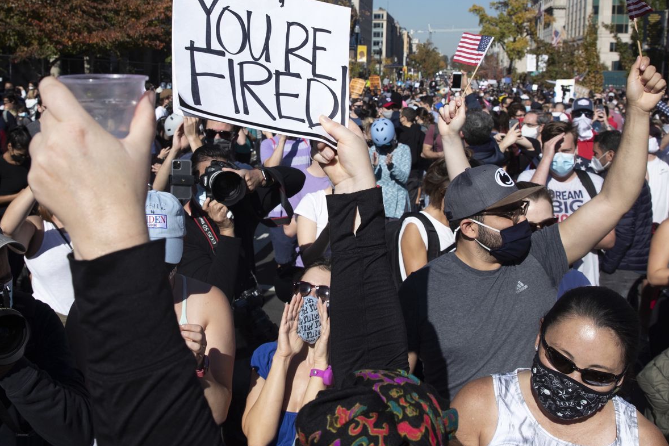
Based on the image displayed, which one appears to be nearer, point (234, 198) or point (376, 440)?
point (376, 440)

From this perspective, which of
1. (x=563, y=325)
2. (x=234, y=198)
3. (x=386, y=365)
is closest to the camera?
(x=386, y=365)

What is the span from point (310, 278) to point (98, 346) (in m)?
2.15

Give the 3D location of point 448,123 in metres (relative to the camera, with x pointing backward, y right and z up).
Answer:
(-4.24, 0.68, 0.60)

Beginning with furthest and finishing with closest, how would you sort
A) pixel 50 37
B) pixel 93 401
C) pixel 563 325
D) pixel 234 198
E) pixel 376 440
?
pixel 50 37, pixel 234 198, pixel 563 325, pixel 376 440, pixel 93 401

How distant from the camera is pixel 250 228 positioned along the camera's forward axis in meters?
4.71

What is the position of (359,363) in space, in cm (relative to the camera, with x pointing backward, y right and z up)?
(-182, 6, -36)

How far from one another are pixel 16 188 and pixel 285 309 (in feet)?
15.4

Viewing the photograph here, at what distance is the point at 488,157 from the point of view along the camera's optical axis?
283 inches

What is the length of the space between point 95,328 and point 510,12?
6896 cm

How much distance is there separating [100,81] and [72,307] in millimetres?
2093

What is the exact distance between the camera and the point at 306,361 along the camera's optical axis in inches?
115

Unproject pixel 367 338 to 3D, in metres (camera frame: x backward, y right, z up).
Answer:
(-1.83, 0.09, -0.29)

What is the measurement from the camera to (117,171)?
1076 mm

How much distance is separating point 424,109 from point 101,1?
1901 centimetres

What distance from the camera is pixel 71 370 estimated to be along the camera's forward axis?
261 centimetres

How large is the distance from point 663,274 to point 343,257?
309 centimetres

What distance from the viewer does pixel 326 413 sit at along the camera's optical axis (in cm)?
141

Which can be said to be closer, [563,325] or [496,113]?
[563,325]

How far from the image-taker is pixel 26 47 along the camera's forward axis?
26.7 meters

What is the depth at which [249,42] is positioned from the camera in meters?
2.27

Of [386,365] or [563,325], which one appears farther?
[563,325]

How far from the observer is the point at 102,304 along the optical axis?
1.06 m
